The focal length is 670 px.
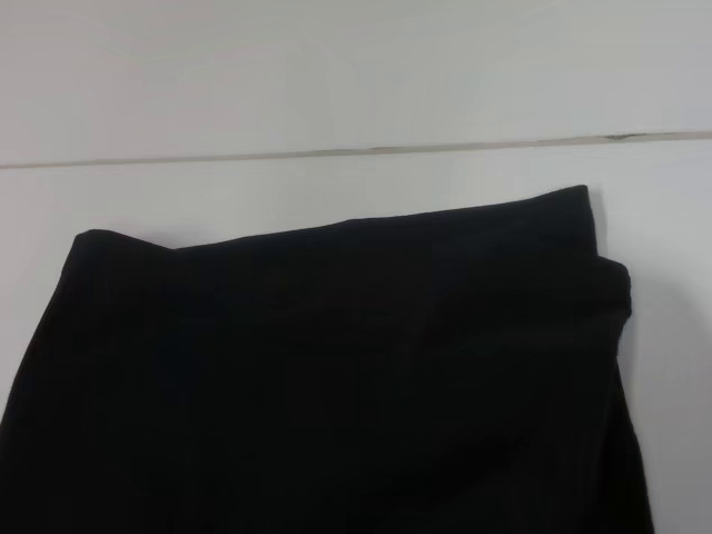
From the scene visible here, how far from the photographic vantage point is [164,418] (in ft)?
0.98

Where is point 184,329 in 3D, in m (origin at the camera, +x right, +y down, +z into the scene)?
(-0.085, 0.029, 0.321)

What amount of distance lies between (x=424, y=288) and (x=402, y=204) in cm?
5.2

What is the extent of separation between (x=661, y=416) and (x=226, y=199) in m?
0.23

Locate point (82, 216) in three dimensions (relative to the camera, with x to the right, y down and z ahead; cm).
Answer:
(-16.2, -3.1, 39.3)

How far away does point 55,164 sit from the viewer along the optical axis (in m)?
0.43

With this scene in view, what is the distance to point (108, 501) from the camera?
0.29 metres

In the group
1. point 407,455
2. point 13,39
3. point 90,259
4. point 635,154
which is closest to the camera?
point 407,455

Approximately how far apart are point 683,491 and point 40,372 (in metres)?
0.29

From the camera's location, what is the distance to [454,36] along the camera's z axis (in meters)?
0.37

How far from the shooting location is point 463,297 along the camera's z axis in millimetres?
281

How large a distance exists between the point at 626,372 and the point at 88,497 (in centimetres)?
22.6

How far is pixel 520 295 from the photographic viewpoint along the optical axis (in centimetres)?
27.5

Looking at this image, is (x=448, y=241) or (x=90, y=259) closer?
(x=448, y=241)

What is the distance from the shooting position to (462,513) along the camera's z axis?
0.789 feet

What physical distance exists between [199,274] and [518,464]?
7.07 inches

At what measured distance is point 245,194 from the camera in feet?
1.18

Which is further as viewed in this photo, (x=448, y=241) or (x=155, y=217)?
(x=155, y=217)

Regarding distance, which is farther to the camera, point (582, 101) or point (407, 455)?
point (582, 101)

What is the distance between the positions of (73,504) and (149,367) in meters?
0.07

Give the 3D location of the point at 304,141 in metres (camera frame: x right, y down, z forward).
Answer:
(-0.032, -0.069, 0.367)

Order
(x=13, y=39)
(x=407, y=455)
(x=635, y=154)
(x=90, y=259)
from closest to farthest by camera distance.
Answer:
(x=407, y=455)
(x=635, y=154)
(x=90, y=259)
(x=13, y=39)

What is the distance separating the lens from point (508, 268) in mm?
281
